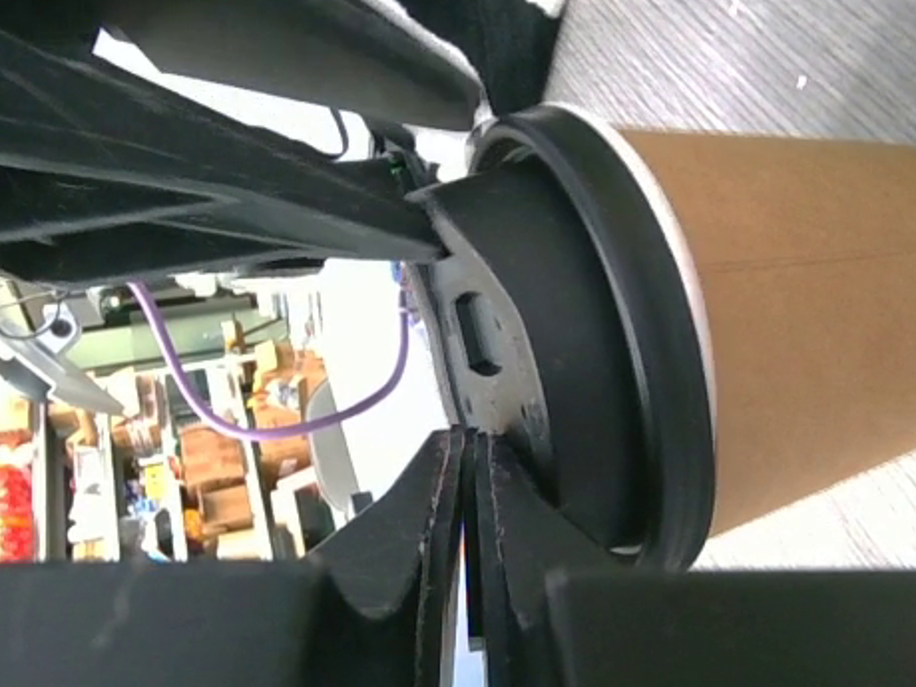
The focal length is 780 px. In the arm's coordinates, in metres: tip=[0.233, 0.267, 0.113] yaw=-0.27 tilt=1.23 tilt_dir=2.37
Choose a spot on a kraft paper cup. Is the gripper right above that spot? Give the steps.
Kraft paper cup: pixel (869, 281)
Going straight down, the gripper lands at: (473, 445)
Error right in the image ~ 0.034 m
Error up in the image ~ 0.037 m
Image right, in the arm's axes = (cos(yaw), sin(yaw)) = (cos(-0.27), sin(-0.27)) = (0.964, -0.267)
Image up, in the arm's axes = (-sin(yaw), cos(yaw)) = (0.267, 0.964)
Move = error right * image right + error up * image up = 0.034 * (0.964, -0.267) + 0.037 * (0.267, 0.964) = (0.043, 0.027) m
Target = tip + move = (0.233, 0.267) + (0.043, 0.027) = (0.276, 0.294) m
Length of the move = sqrt(0.043**2 + 0.027**2) = 0.051 m
Lined up (within 0.02 m)? 0.051 >= 0.02, so no
